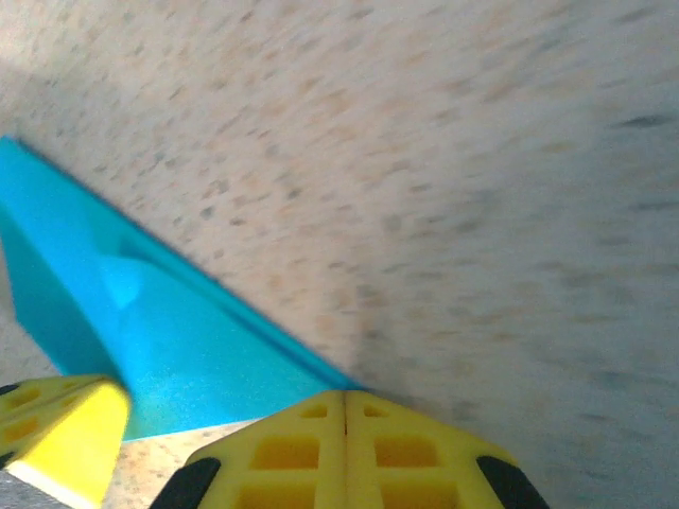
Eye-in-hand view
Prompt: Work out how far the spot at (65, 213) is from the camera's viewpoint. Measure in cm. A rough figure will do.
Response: 16 centimetres

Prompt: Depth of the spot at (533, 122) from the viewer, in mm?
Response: 65 millimetres

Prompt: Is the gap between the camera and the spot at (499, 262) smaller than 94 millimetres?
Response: yep

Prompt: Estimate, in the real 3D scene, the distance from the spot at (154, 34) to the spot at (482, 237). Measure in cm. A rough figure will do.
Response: 11 centimetres

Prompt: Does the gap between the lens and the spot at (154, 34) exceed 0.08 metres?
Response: yep

